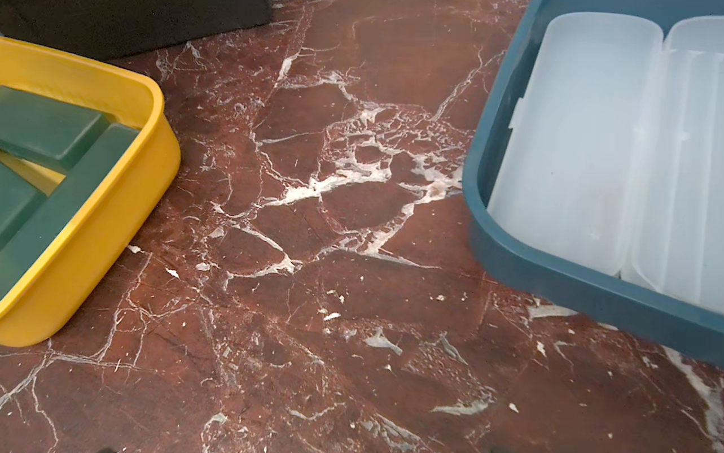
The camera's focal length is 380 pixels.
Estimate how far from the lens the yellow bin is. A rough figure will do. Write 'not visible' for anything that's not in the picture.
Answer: 25 centimeters.
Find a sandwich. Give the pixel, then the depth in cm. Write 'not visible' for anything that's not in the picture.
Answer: not visible
